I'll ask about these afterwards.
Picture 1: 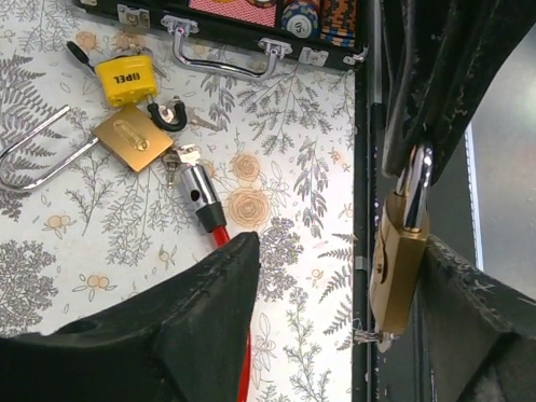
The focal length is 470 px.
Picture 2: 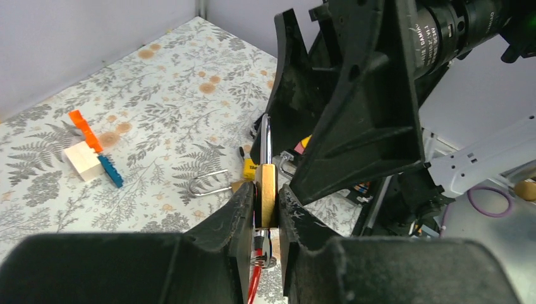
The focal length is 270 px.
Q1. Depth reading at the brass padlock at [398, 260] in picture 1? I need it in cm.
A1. about 12.1 centimetres

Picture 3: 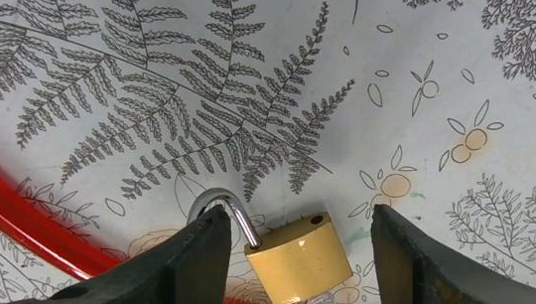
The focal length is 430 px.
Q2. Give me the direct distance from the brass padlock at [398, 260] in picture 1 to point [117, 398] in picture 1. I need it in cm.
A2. about 8.0 centimetres

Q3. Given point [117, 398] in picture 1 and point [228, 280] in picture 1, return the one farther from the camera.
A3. point [228, 280] in picture 1

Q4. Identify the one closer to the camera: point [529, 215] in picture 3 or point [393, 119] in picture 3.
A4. point [393, 119] in picture 3

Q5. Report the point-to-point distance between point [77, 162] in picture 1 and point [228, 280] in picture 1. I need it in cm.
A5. about 37.0 centimetres

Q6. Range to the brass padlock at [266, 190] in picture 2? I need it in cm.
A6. about 13.1 centimetres

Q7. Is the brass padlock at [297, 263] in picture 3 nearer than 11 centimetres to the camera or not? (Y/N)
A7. N

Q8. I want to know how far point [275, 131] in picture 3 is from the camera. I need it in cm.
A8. about 15.8 centimetres

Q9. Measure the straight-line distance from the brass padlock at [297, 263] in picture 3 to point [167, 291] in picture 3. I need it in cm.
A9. about 9.2 centimetres

